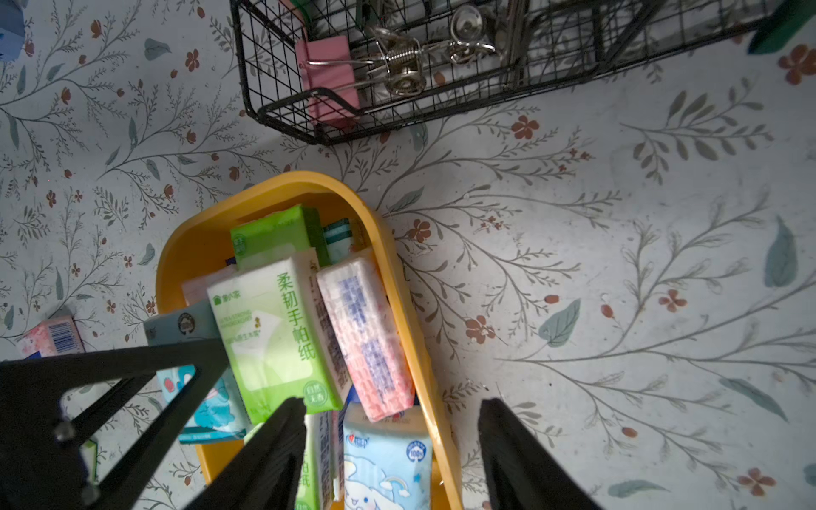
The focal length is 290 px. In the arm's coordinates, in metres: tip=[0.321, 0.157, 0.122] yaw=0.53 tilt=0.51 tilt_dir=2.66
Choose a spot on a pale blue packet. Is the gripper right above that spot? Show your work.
Pale blue packet: at (389, 449)
Where the gripper would land: (443, 317)
Gap right in the image ≈ -0.021 m
Gap up in the image ≈ -0.056 m
Image right, in the arm's axes = (cos(yaw), sin(yaw)) = (cos(0.53), sin(0.53)) = (0.863, 0.506)
Image up, in the arm's axes = (-sin(yaw), cos(yaw)) = (-0.506, 0.863)
Move = gap right * image right + gap up * image up = -0.021 * (0.863, 0.506) + (-0.056) * (-0.506, 0.863) = (0.010, -0.059) m
Goal = tip + move = (0.321, 0.157) + (0.010, -0.059) = (0.331, 0.098) m
Distance to move = sqrt(0.010^2 + (-0.059)^2) = 0.060 m
Lined up (within 0.02 m)? 0.060 >= 0.02, so no
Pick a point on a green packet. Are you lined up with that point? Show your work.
Green packet: at (284, 355)
Where the gripper would land: (443, 317)
Gap right in the image ≈ -0.067 m
Gap up in the image ≈ -0.001 m
Image right, in the arm's axes = (cos(yaw), sin(yaw)) = (cos(0.53), sin(0.53)) = (0.863, 0.506)
Image up, in the arm's axes = (-sin(yaw), cos(yaw)) = (-0.506, 0.863)
Move = gap right * image right + gap up * image up = -0.067 * (0.863, 0.506) + (-0.001) * (-0.506, 0.863) = (-0.057, -0.035) m
Goal = tip + move = (0.321, 0.157) + (-0.057, -0.035) = (0.264, 0.122) m
Distance to move = sqrt((-0.057)^2 + (-0.035)^2) = 0.067 m
Lined up (within 0.02 m)? 0.067 >= 0.02, so no
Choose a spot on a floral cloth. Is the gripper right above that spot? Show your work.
Floral cloth: at (602, 216)
Where the gripper would land: (443, 317)
Gap right in the image ≈ 0.097 m
Gap up in the image ≈ 0.067 m
Image right, in the arm's axes = (cos(yaw), sin(yaw)) = (cos(0.53), sin(0.53)) = (0.863, 0.506)
Image up, in the arm's axes = (-sin(yaw), cos(yaw)) = (-0.506, 0.863)
Move = gap right * image right + gap up * image up = 0.097 * (0.863, 0.506) + 0.067 * (-0.506, 0.863) = (0.050, 0.107) m
Goal = tip + move = (0.321, 0.157) + (0.050, 0.107) = (0.371, 0.264) m
Distance to move = sqrt(0.050^2 + 0.107^2) = 0.118 m
Lined up (within 0.02 m)? 0.118 >= 0.02, so no
